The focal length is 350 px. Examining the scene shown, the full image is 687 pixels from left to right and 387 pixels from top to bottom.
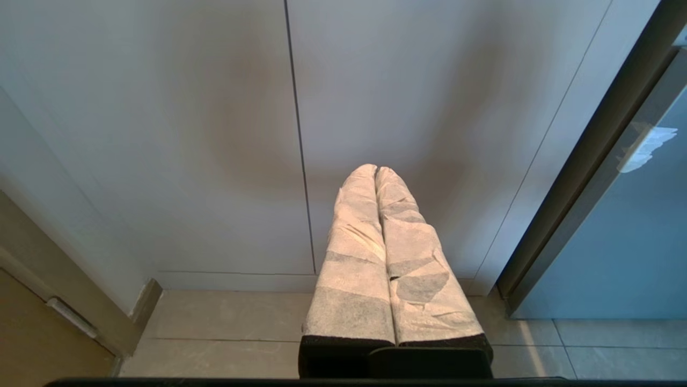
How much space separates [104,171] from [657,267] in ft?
4.077

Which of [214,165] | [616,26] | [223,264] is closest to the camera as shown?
[616,26]

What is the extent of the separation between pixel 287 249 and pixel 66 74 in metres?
0.578

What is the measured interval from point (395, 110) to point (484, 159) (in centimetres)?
21.9

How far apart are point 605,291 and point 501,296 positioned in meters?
0.260

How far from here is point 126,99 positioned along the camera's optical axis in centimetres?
59.7

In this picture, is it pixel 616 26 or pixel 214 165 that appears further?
pixel 214 165

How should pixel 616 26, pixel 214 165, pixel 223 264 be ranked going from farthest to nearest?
pixel 223 264, pixel 214 165, pixel 616 26

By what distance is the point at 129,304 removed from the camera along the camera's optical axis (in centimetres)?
94.2

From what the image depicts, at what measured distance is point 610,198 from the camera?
0.648m

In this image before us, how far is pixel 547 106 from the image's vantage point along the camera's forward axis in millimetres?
607

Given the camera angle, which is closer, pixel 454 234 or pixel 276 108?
pixel 276 108

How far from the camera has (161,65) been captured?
55.3 cm

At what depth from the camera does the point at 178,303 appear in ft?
3.471

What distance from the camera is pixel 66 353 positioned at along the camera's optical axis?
2.437 ft

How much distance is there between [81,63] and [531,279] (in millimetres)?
1039

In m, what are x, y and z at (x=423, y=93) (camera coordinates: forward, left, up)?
(0.591, -0.133, 0.173)

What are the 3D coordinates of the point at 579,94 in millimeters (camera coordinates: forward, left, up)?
(592, -398, 172)

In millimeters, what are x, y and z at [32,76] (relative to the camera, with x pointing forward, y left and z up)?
(561, 498, 192)

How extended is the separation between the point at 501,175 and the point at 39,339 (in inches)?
38.28

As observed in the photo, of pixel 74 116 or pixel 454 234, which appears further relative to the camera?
pixel 454 234

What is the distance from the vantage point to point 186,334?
0.991 metres

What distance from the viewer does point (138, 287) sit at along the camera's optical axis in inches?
38.48
